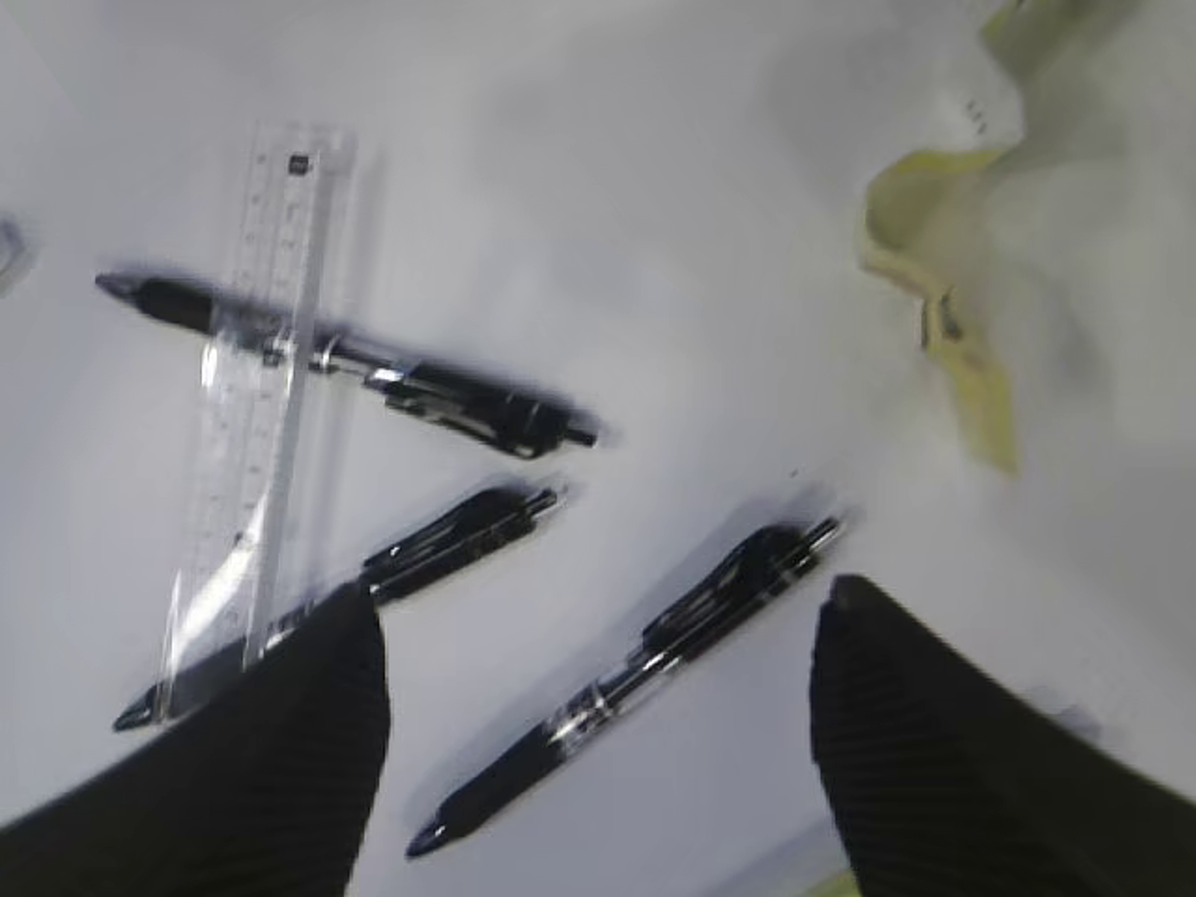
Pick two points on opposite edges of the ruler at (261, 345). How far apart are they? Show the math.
Physical size ≈ 16.1 cm
Endpoints: (205, 690), (298, 125)
Size in pixels = √((298 − 205)² + (690 − 125)²) = 573 px
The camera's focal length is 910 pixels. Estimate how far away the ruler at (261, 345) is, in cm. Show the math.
Depth = focal length × physical size ÷ size in pixels = 910 × 16.1 ÷ 573 = 25.6 cm
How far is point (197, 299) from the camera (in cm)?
25.8
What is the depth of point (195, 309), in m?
0.257
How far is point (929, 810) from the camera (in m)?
0.084
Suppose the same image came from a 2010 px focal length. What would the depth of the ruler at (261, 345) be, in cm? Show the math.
Depth = focal length × physical size ÷ size in pixels = 2010 × 16.1 ÷ 573 = 56.5 cm
